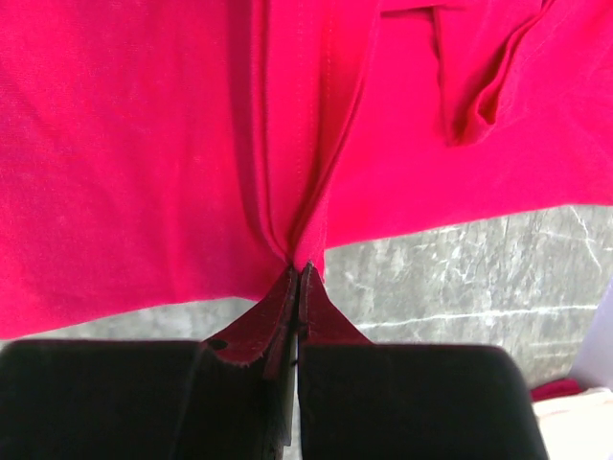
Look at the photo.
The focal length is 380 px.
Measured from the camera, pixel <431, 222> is 0.231 metres away.
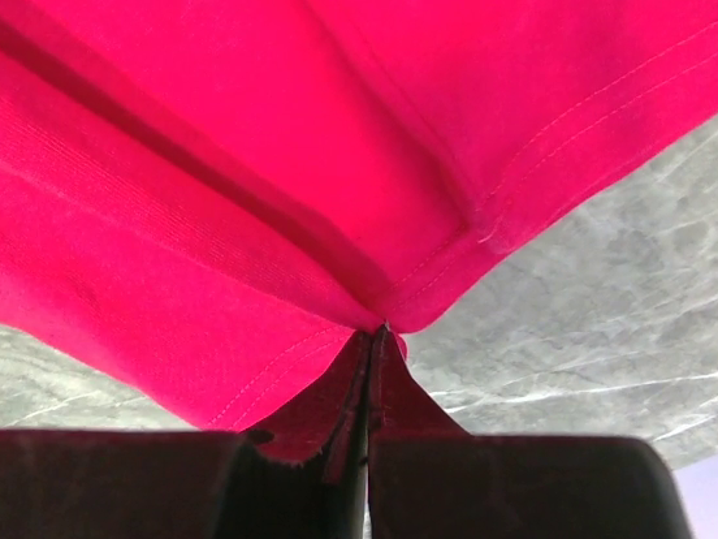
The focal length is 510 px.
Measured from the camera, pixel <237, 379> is 0.177 metres away.
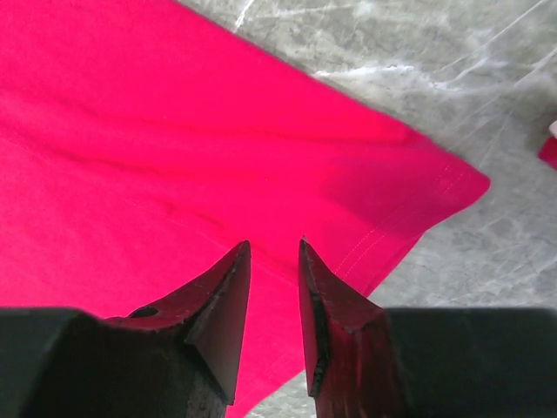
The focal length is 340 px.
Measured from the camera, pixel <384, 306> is 0.237 metres away.
